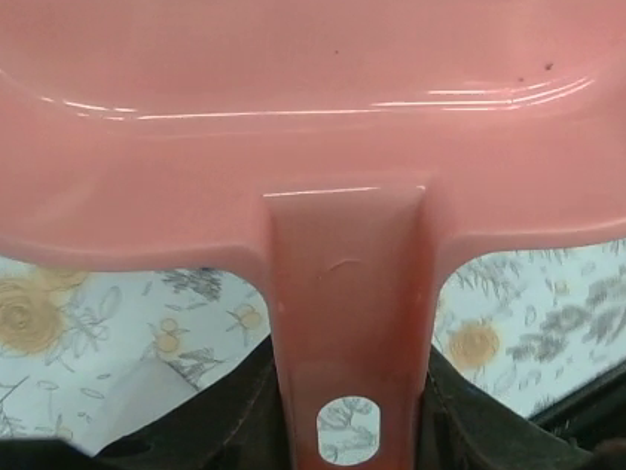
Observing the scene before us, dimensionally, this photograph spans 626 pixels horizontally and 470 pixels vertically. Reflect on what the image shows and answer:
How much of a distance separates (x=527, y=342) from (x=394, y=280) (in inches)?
9.89

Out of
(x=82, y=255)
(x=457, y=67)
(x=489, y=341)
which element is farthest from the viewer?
(x=489, y=341)

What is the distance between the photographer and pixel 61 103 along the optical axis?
0.104 meters

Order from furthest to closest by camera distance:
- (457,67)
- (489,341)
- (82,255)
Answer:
1. (489,341)
2. (457,67)
3. (82,255)

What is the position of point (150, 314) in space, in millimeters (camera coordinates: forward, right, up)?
(315, -86, -43)

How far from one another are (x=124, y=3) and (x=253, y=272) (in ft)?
0.156

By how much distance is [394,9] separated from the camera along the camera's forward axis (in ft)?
0.309

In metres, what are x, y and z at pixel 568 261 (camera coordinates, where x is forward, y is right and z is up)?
(0.296, 0.134, -0.014)

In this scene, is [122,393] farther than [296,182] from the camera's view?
Yes

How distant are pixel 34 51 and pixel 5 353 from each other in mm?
273

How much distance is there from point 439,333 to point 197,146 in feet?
0.794

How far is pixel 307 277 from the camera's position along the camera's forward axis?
0.091 meters

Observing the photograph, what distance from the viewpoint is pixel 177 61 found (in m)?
0.100

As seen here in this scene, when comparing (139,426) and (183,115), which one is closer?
(183,115)

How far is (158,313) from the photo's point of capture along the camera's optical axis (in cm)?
31.4

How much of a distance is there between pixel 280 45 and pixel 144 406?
26.3 centimetres

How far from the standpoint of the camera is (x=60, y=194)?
8.7 centimetres

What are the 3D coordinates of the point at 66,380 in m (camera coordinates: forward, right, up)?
(0.330, -0.137, -0.081)

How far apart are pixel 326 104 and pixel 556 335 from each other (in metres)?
0.258

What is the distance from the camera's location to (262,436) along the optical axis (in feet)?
0.275

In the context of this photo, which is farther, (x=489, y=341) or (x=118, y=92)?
(x=489, y=341)

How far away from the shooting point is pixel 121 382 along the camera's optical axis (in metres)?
0.327

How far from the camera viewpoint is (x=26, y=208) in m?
0.083
